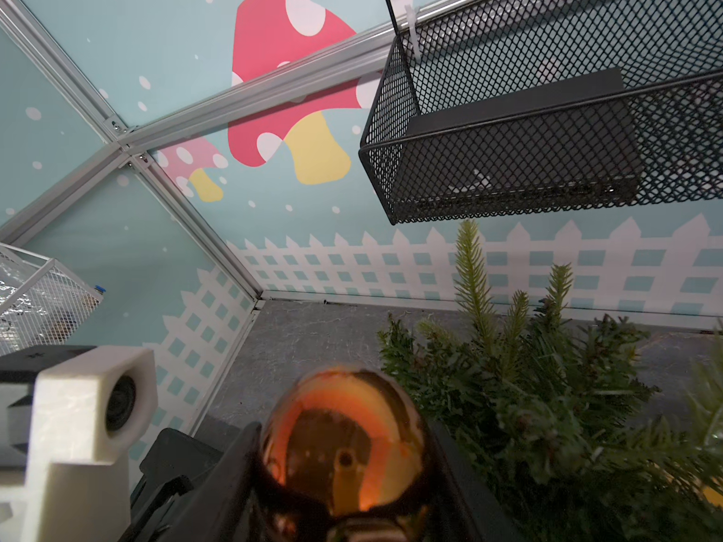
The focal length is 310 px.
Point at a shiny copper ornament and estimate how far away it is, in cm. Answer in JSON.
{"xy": [343, 489], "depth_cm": 6.6}
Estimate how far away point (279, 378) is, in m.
0.627
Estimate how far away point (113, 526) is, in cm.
12.4
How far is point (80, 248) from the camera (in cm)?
52.5
